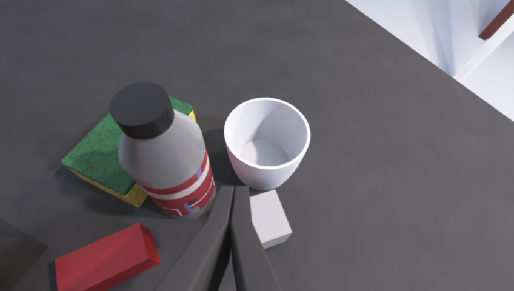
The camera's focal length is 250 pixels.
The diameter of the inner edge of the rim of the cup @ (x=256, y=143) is 0.069 metres.
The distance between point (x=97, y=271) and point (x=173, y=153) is 0.112 metres.
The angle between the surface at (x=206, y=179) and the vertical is 0 deg.
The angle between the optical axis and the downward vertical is 31 deg.
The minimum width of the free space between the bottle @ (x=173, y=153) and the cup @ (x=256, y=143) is 0.017 metres.
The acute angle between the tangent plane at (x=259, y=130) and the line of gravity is 9 deg.
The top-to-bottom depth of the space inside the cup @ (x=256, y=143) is 0.059 metres.
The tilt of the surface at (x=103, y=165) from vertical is 90 deg.
